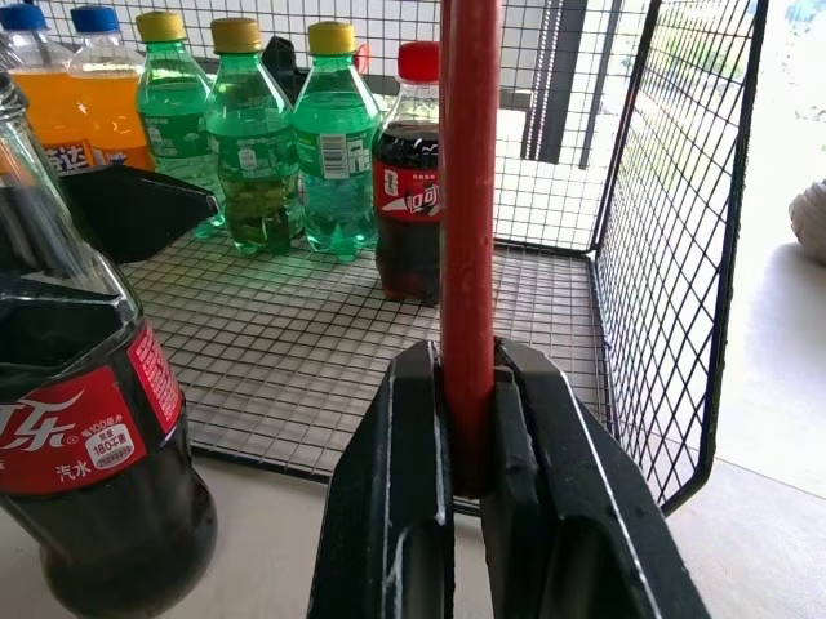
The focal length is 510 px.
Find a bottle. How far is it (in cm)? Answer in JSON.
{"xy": [337, 110], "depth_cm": 32.5}
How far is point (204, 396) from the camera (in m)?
0.261
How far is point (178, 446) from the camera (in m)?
0.172
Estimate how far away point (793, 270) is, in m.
0.403
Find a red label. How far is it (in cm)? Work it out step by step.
Pixel: (405, 192)
Endpoints: (402, 219), (410, 169)
Size in pixels = √((410 − 402)² + (219 − 169)²) = 51 px
True size ≈ 2.9 cm
Distance from the camera = focal length × true size / size in pixels = 510 × 2.9 / 51 = 29.0 cm
